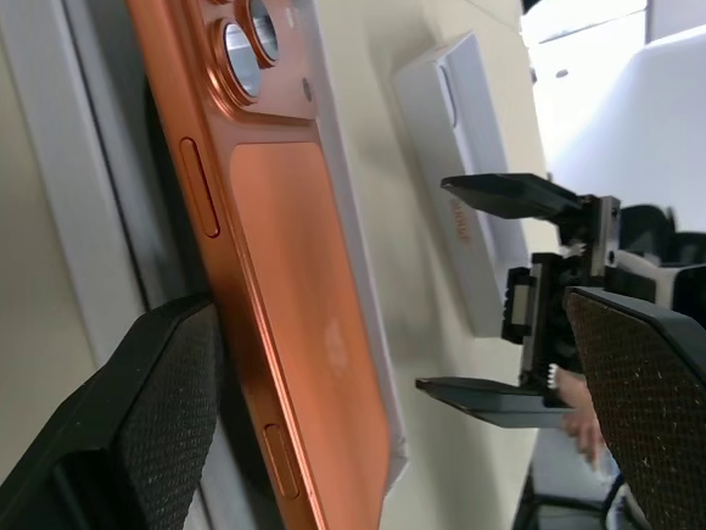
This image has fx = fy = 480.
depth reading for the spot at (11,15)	95 millimeters
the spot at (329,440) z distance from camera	115 millimeters
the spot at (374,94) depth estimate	242 millimeters
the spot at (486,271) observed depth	308 millimeters
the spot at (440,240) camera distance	294 millimeters
